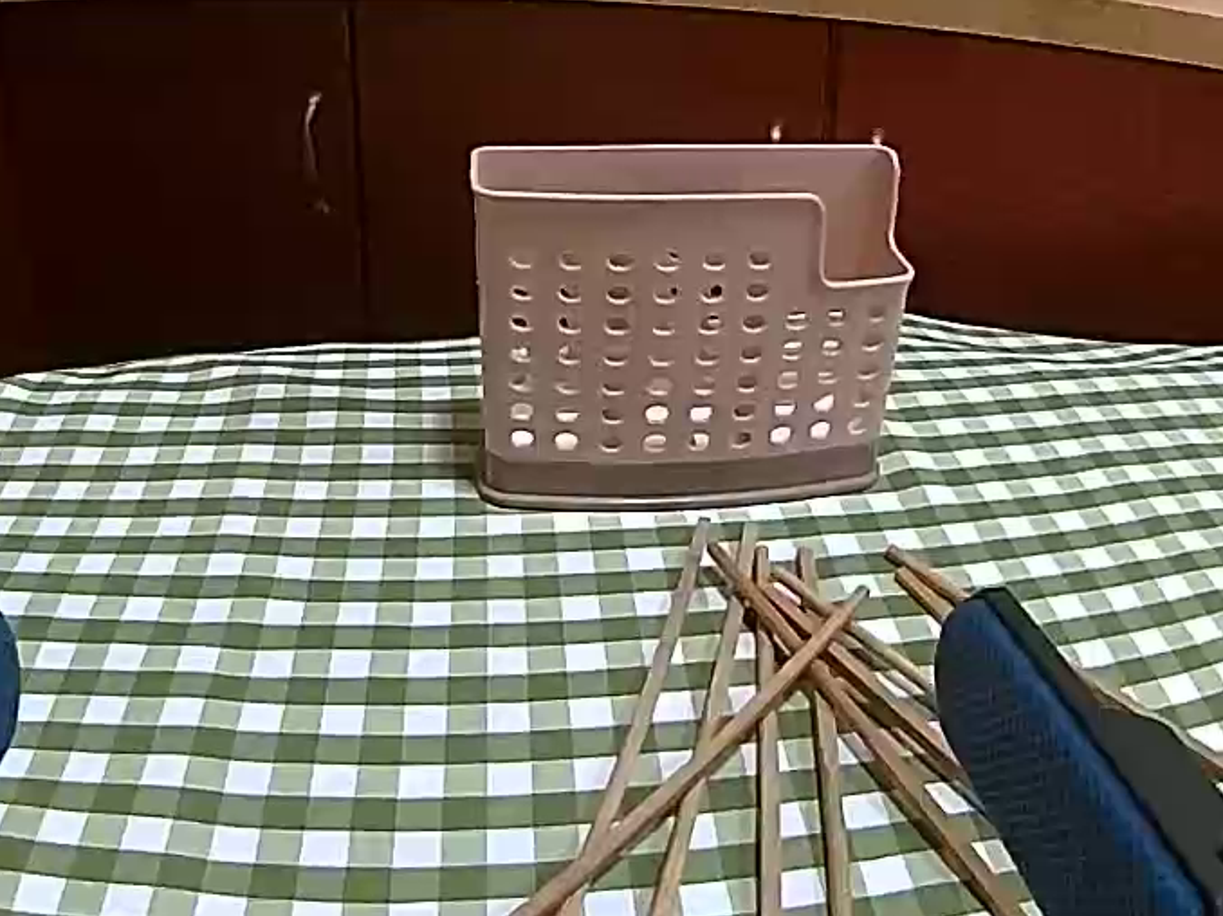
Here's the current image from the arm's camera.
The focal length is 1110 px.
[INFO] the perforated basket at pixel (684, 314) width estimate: 17.7 centimetres
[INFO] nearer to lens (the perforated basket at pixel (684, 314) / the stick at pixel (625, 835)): The stick
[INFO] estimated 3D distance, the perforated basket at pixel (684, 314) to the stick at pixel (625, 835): 20.7 centimetres
